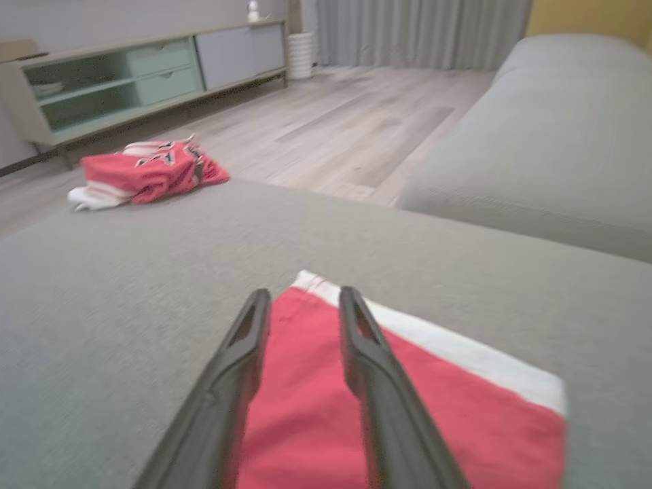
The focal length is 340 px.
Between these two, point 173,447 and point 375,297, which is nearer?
point 173,447

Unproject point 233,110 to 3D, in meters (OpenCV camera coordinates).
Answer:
(-0.685, -0.984, 2.495)

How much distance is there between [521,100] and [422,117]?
4.256 ft

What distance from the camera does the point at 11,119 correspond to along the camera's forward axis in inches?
64.87

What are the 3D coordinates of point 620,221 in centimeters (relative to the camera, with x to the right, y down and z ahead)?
(37.2, -2.8, 44.4)

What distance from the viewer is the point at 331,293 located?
0.216m

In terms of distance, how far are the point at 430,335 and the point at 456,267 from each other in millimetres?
124

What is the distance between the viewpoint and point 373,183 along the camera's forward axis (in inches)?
53.17

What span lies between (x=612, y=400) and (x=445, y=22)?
12.346 ft

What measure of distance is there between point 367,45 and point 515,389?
4.054m

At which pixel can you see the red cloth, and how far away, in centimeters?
(475,421), 15.8 centimeters

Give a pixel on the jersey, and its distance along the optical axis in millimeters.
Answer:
[146, 169], 441 millimeters

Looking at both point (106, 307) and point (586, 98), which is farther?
point (586, 98)

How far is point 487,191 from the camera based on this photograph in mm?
517

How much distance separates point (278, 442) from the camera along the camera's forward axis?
5.70 inches

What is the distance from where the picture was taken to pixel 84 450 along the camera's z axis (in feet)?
0.601

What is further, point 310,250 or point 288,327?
point 310,250

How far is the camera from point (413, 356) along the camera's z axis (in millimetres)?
184

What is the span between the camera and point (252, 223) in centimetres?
38.4
